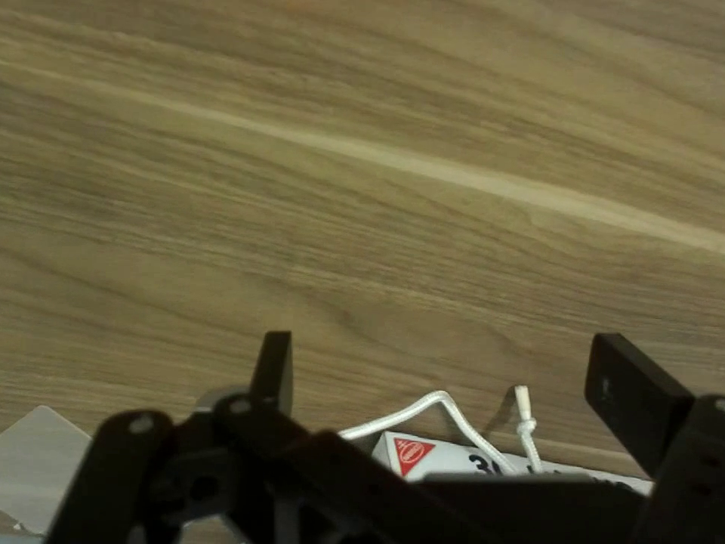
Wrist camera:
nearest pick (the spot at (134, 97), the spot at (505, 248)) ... The spot at (134, 97).
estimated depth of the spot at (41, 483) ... 34.6 centimeters.
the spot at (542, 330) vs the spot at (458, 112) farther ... The spot at (542, 330).
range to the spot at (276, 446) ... 9.8 centimeters.
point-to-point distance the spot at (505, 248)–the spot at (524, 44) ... 10.2 centimeters.
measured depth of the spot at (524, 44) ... 25.1 centimeters.
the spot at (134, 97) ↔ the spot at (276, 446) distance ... 20.1 centimeters.
